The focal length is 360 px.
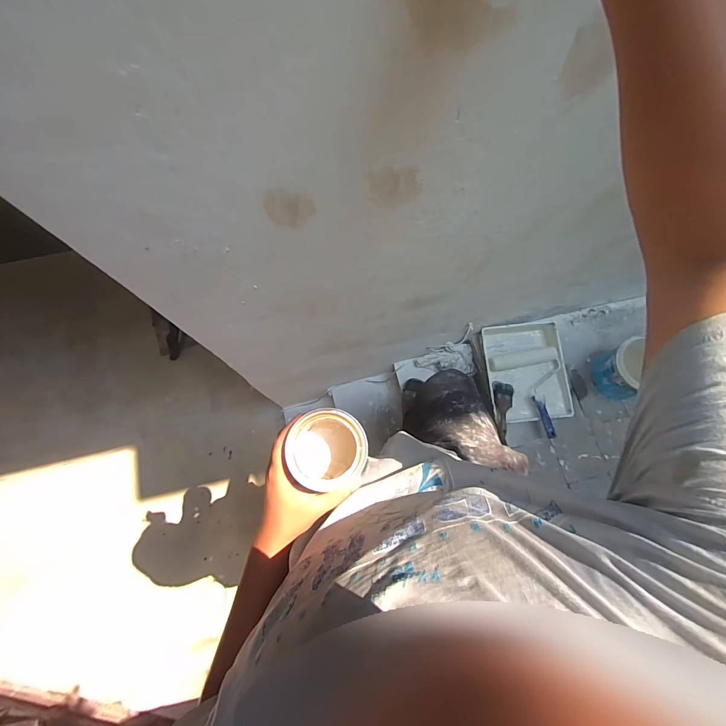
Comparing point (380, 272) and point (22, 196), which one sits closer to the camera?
point (22, 196)

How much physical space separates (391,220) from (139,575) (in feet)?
6.598

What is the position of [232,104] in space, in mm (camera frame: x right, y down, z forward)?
(-141, -279, 392)

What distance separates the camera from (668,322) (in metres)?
0.294

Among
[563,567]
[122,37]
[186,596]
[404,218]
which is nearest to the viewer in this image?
[563,567]

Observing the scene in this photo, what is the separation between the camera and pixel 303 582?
329mm

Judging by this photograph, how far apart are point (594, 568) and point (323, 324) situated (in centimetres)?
86.5

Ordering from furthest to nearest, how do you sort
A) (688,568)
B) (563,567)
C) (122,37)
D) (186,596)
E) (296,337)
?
(186,596) → (296,337) → (122,37) → (563,567) → (688,568)

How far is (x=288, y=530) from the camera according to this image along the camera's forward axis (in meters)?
0.464

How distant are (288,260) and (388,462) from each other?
401 mm

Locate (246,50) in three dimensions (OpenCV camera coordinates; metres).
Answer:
(-0.112, -0.301, 0.351)

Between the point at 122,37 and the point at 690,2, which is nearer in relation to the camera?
the point at 690,2

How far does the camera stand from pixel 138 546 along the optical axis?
1784 millimetres

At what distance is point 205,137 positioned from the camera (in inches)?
16.46

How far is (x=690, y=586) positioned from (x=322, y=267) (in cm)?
65.0

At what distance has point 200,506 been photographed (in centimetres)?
181.7

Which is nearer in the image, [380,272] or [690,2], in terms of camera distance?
[690,2]

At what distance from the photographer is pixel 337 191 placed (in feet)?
1.777

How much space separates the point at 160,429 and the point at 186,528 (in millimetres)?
520

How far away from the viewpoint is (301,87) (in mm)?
393

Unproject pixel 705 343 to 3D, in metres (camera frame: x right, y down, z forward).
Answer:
(0.230, -0.013, 0.244)

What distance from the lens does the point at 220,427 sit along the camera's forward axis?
76.75 inches

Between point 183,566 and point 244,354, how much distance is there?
1331mm
